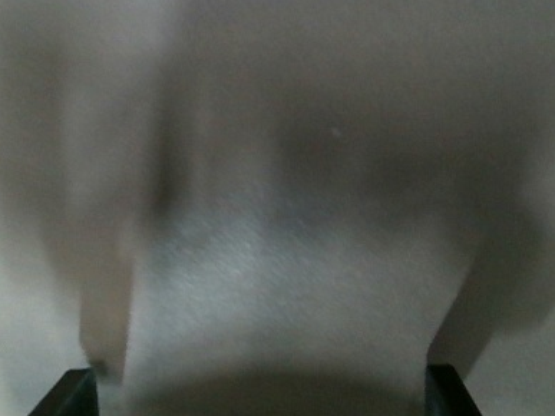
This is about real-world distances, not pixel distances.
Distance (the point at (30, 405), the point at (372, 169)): 119mm
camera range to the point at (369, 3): 101mm
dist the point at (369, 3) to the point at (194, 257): 70mm
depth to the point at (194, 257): 133mm
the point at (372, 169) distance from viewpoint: 118mm
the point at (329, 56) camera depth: 107mm
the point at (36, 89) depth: 115mm
